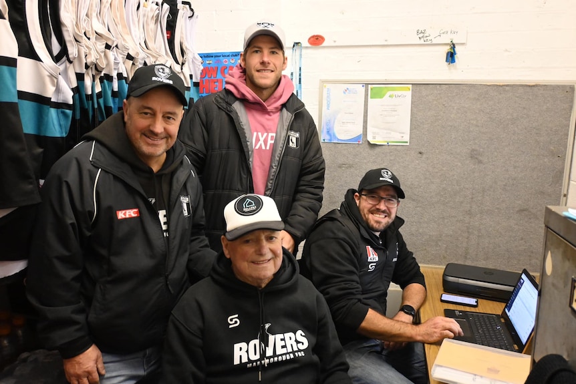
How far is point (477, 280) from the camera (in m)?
1.961
